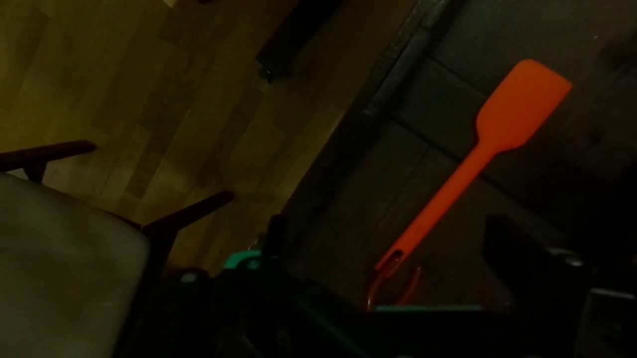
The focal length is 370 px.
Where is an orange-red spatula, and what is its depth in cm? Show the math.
Pixel: (473, 166)
Opposite edges: (378, 270), (550, 70)
Apparent size = sqrt((550 - 378)^2 + (270 - 70)^2) = 264 px
Actual size ≈ 26.5 cm
Distance = focal length * actual size / apparent size = 370 * 26.5 / 264 = 37.1 cm
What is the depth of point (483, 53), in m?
0.360
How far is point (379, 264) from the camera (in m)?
0.402
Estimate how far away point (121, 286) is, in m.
0.653
